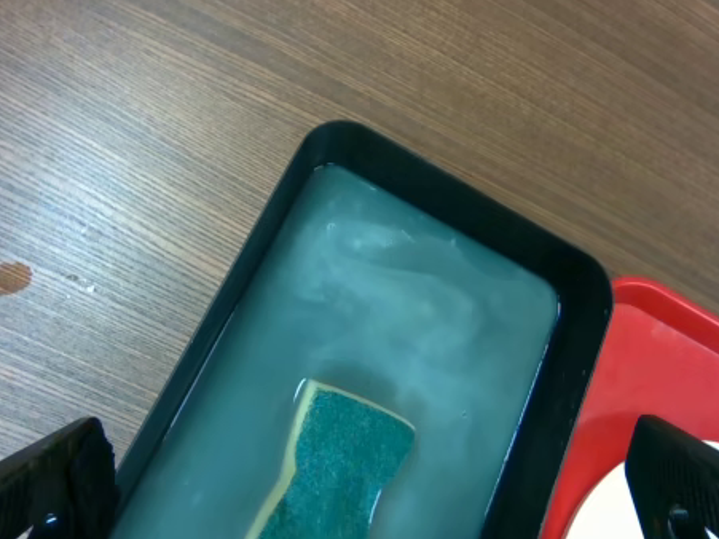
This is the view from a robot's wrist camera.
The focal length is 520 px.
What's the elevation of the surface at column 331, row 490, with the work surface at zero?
2.7cm
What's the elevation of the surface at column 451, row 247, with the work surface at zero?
0.0cm
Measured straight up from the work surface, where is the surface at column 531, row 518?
3.1cm
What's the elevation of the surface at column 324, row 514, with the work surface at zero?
2.6cm
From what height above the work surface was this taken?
27.9cm
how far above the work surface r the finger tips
18.1cm
